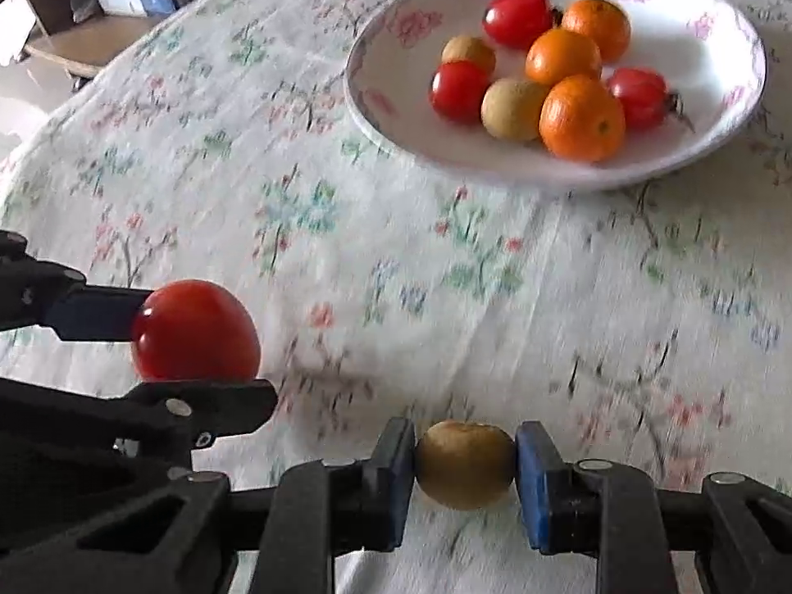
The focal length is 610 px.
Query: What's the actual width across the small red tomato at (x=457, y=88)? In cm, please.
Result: 2.2 centimetres
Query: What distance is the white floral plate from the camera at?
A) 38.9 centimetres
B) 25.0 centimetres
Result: B)
